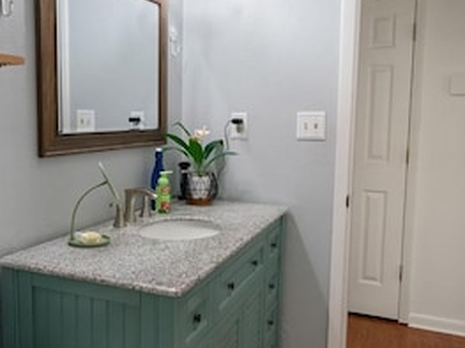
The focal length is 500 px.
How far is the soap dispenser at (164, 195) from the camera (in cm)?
203.7
